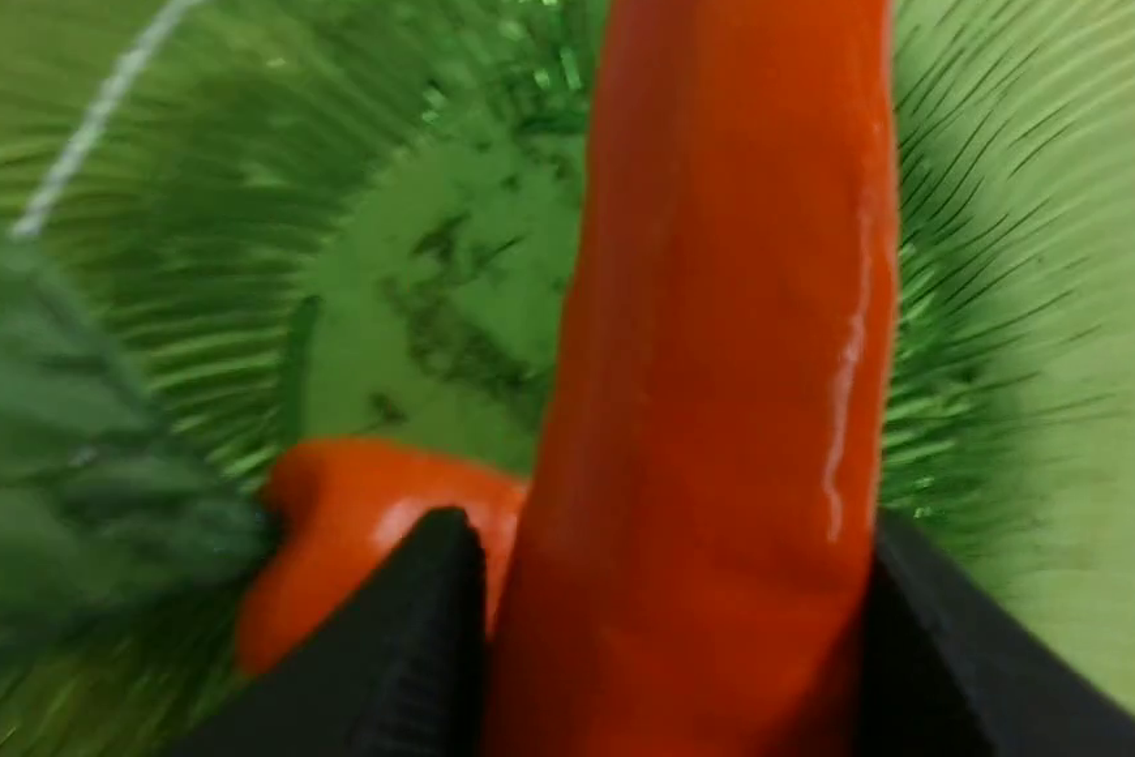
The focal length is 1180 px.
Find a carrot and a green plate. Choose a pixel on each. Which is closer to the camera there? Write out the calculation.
Carrot: at (675, 637), depth ≈ 9.3 cm
Green plate: at (234, 47), depth ≈ 19.6 cm
Depths: 9.3 < 19.6
Closer: carrot
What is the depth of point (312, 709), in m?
0.079
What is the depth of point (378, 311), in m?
0.218
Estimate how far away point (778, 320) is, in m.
0.096
